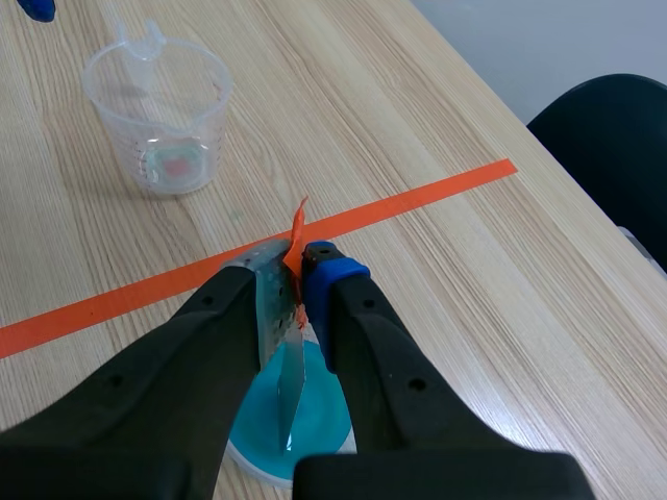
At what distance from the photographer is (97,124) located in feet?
1.15

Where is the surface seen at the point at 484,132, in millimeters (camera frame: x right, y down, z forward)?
(166, -133, 468)

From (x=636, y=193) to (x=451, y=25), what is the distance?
568 millimetres

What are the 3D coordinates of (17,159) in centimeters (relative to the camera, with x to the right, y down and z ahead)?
(-25.4, -6.9, 31.6)

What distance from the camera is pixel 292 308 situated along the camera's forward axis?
13.1 cm

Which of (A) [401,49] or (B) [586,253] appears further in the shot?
(A) [401,49]

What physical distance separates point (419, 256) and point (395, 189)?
2.94 inches

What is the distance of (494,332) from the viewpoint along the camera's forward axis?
0.34 m

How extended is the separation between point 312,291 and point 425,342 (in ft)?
0.75

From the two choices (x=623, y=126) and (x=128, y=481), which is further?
(x=623, y=126)

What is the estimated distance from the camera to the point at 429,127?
450 millimetres

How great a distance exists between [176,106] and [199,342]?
1.186 feet

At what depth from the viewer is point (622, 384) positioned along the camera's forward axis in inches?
13.46

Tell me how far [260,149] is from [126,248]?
0.483 ft

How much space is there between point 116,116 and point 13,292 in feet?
0.45

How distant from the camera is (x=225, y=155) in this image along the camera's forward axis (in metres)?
0.37

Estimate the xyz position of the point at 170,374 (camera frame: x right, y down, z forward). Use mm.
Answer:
(-28, 21, 68)

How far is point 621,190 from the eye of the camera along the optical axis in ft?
1.62

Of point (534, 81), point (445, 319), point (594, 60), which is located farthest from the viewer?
point (534, 81)

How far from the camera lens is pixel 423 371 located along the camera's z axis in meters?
0.07

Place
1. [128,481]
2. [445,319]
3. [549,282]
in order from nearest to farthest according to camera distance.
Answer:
[128,481] < [445,319] < [549,282]

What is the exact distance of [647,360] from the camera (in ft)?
1.19

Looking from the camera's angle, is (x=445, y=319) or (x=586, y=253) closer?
(x=445, y=319)
